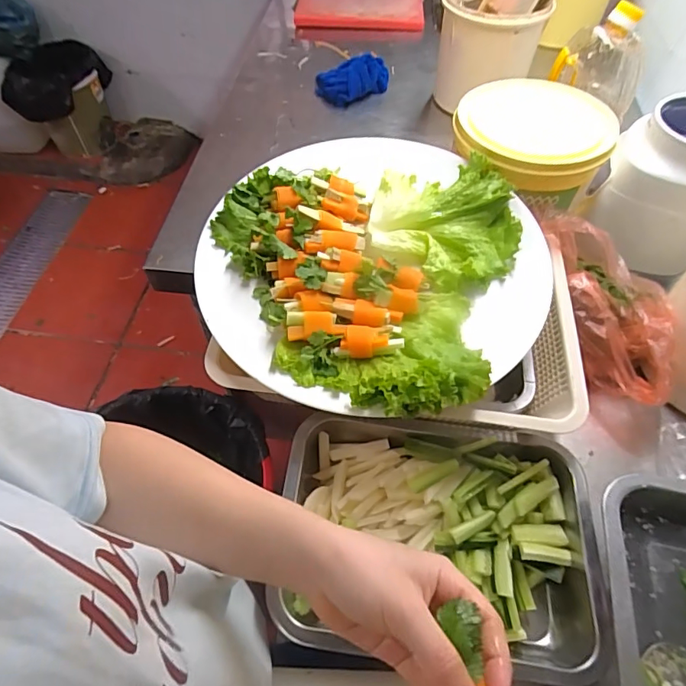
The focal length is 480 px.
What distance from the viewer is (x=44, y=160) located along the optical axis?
2082 millimetres

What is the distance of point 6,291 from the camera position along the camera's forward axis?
1799mm

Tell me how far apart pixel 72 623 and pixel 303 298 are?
31.3cm

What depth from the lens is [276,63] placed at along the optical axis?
1.092m

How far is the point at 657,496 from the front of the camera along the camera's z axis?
0.403 m

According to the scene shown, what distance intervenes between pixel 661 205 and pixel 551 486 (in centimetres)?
38.9

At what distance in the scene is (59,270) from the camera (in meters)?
1.801

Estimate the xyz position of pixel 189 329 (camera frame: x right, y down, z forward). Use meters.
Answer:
(-0.507, -0.045, 1.565)

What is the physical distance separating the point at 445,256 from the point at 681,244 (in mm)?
335

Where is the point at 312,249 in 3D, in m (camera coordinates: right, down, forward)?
(-0.031, -0.095, 0.481)

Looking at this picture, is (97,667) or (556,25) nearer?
(97,667)

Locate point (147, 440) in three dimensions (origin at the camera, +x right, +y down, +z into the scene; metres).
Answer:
(-0.142, 0.070, 0.344)

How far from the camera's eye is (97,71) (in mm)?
1869

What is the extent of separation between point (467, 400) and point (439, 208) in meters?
0.225

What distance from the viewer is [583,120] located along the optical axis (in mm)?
642

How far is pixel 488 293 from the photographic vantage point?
495 millimetres

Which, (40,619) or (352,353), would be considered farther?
(352,353)

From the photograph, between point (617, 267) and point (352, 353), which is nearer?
point (352, 353)

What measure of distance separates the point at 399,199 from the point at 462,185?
2.69 inches

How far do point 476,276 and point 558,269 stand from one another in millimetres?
85

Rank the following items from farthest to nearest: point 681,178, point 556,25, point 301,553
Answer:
point 556,25 → point 681,178 → point 301,553

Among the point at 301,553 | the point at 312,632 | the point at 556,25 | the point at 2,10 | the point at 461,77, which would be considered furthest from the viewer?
the point at 2,10

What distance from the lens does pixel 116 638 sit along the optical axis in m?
0.196
